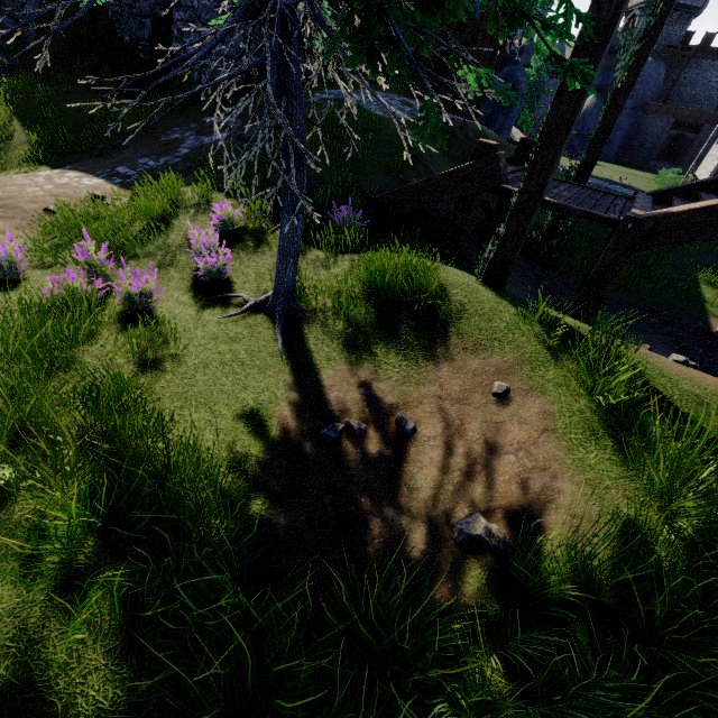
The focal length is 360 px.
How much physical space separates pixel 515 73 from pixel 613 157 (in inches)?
775

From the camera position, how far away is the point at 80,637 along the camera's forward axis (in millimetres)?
2037

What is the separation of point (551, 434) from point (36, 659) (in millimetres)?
4174

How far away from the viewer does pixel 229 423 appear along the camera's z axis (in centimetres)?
368

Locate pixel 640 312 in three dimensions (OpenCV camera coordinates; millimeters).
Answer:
(7162, -1186, 9148)

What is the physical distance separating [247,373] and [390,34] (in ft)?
11.3

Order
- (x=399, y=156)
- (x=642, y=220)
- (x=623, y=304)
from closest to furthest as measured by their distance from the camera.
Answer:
(x=642, y=220) < (x=623, y=304) < (x=399, y=156)

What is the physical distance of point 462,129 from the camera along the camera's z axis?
559 inches

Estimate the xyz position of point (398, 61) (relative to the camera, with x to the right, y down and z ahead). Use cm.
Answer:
(23, -168, 203)

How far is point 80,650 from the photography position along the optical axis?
200 cm

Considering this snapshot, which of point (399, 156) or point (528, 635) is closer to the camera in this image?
point (528, 635)

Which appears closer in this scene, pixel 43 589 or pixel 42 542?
pixel 43 589

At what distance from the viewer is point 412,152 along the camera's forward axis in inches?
426

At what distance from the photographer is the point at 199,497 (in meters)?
2.71

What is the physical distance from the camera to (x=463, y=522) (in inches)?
114

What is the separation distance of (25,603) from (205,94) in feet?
53.3

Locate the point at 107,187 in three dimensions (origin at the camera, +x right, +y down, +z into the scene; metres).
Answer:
(-6.31, -4.29, 9.00)

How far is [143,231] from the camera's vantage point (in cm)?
623

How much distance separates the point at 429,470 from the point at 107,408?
3048 mm

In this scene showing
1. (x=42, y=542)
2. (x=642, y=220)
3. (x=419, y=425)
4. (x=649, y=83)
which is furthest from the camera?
(x=649, y=83)

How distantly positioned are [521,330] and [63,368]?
5228 mm

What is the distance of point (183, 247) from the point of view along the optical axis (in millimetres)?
6406
